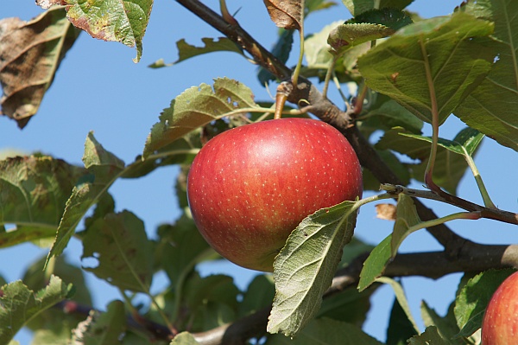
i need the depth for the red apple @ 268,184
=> approximately 0.435 m
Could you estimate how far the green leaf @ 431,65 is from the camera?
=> approximately 0.408 m
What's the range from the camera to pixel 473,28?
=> approximately 0.389 m
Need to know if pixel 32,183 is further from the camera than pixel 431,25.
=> yes
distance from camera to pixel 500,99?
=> approximately 0.438 m
